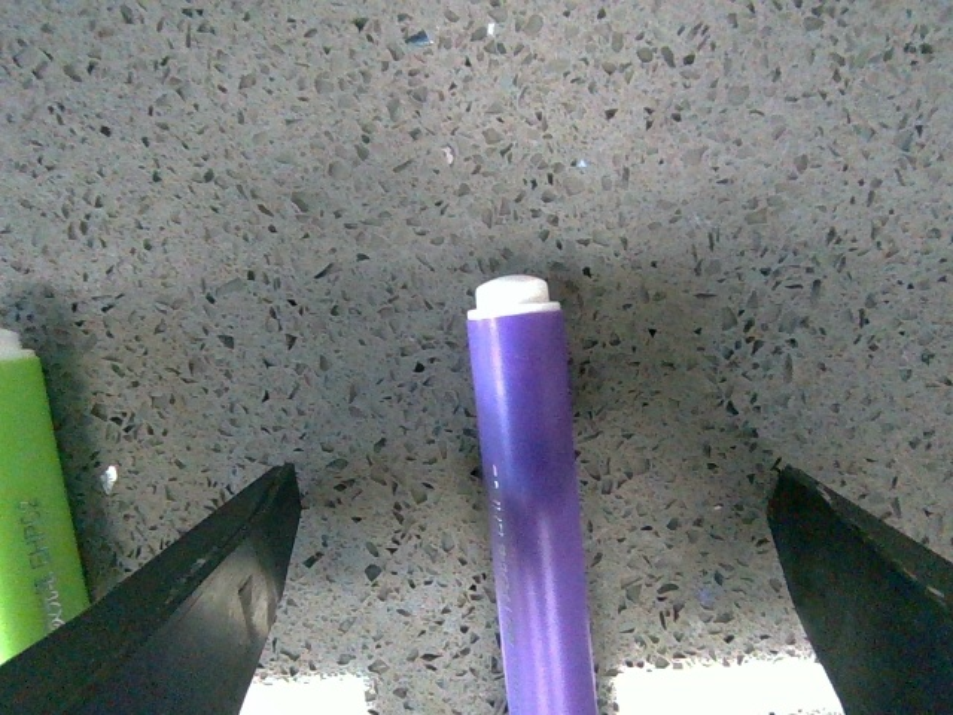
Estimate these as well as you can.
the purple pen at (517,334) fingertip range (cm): 2.9
